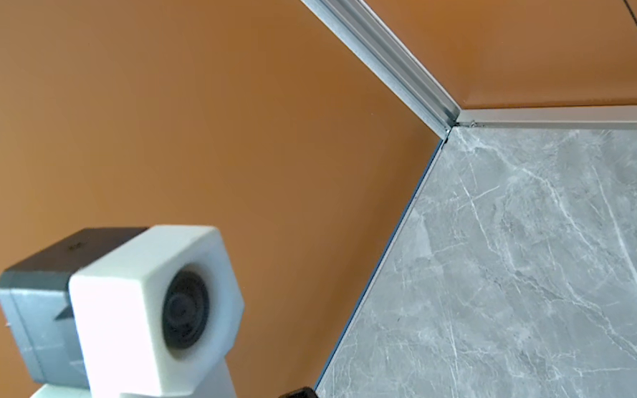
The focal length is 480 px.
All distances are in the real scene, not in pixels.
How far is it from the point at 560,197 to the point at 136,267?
0.51 meters

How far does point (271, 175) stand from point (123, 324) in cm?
56.8

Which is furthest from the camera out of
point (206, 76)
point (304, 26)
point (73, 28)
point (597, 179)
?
point (304, 26)

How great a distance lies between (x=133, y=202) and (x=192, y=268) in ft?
1.69

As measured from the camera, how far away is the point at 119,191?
23.13 inches

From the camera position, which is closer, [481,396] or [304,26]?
[481,396]

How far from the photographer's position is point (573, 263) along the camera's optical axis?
466 millimetres

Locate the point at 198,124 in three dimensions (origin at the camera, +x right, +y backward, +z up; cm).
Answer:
(-14.8, -61.8, 8.6)

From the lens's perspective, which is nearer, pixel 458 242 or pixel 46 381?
pixel 46 381

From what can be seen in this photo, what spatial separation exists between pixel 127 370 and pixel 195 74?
21.43 inches

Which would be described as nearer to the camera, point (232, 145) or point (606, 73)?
point (606, 73)

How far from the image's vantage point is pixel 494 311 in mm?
510

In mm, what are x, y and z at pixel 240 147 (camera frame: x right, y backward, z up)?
(-101, -645, 63)

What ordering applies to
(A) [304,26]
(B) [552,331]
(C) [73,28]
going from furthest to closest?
(A) [304,26] → (C) [73,28] → (B) [552,331]

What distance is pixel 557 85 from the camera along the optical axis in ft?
1.90

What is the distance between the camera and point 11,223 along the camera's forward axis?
54.6 centimetres

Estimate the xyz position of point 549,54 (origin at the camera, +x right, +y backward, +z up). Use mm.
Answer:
(263, -537, 154)

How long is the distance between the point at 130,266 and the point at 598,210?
49.0 centimetres

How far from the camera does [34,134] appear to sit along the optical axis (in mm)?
544

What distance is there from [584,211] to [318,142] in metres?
0.36

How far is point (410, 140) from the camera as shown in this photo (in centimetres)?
77.2

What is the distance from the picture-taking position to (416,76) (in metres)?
0.73

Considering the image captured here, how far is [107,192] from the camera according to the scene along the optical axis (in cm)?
58.3
